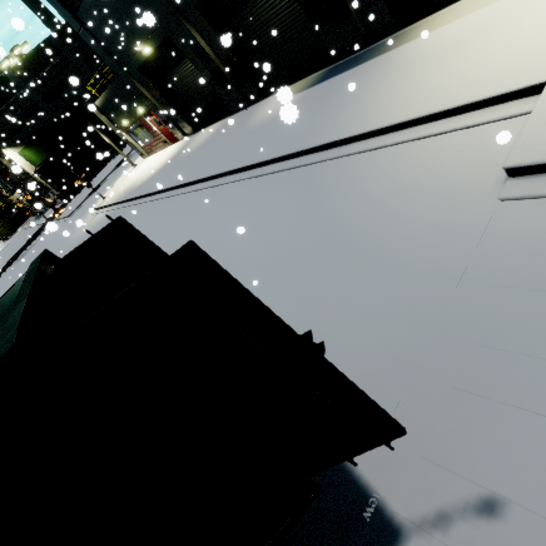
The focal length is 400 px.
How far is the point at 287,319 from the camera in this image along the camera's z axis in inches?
281

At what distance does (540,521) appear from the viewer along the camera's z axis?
2.93 metres

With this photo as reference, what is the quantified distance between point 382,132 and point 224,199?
21.5 feet

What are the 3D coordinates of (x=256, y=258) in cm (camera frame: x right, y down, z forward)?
(-33, -32, 958)

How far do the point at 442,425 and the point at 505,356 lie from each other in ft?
3.28

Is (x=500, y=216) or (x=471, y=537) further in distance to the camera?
(x=500, y=216)

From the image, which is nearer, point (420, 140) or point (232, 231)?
point (420, 140)

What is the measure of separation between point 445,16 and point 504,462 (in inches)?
466

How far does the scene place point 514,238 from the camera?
4.89 m

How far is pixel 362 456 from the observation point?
173 inches

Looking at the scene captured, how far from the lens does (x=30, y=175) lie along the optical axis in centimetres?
5948

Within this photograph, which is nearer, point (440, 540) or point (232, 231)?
point (440, 540)

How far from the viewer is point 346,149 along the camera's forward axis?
32.8 ft

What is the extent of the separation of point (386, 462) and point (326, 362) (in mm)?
2772

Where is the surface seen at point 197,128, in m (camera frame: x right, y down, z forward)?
(-4.51, -8.97, 26.26)

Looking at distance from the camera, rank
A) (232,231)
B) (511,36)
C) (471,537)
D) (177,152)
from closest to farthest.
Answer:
(471,537)
(511,36)
(232,231)
(177,152)

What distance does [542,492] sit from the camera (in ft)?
9.96

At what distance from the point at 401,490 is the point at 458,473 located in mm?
623

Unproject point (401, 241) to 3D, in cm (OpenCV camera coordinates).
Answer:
(213, -52, 639)

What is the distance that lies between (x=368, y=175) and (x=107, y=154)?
6101 mm

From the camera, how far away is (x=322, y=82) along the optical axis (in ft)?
48.2

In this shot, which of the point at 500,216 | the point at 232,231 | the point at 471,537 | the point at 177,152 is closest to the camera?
the point at 471,537

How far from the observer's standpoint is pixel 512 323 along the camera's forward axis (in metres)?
4.17
